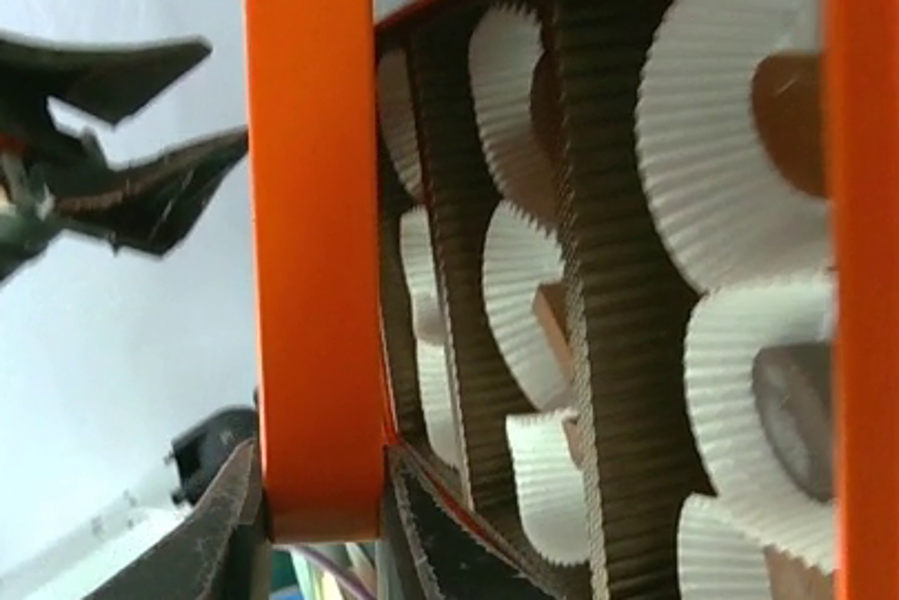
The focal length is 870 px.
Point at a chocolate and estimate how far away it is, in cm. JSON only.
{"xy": [791, 372], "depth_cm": 20.1}
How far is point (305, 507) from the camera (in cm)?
13.1
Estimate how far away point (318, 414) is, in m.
0.130
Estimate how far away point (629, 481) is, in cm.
24.5
